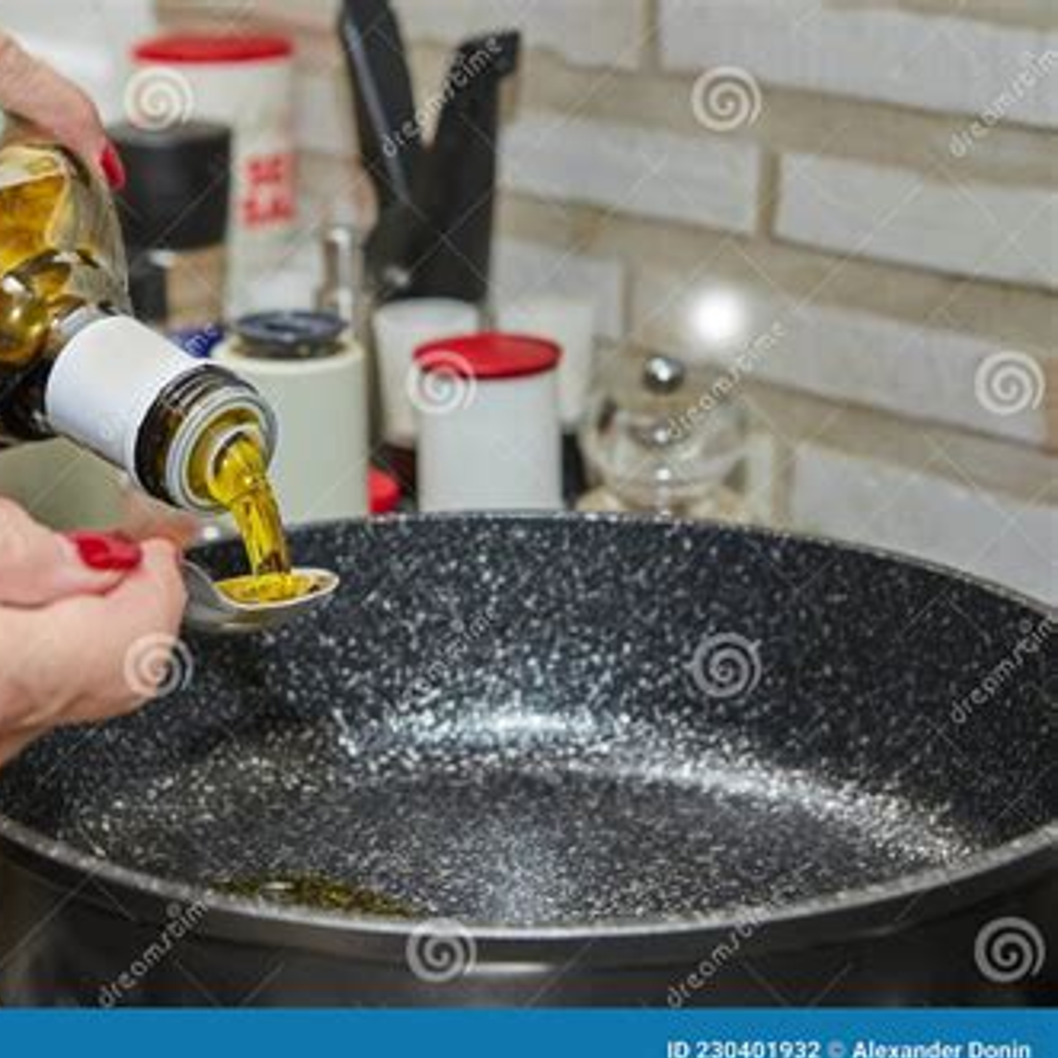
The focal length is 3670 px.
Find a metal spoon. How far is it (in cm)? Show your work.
Location: (247, 615)
Edges: (186, 608), (337, 589)
Apparent size = sqrt((337 - 186)^2 + (608 - 589)^2) = 152 px
Physical size: about 3.8 cm
Distance = focal length * physical size / apparent size = 3670 * 3.8 / 152 = 91.8 cm
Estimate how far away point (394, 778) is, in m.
1.061
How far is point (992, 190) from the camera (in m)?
1.175
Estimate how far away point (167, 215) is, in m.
1.398
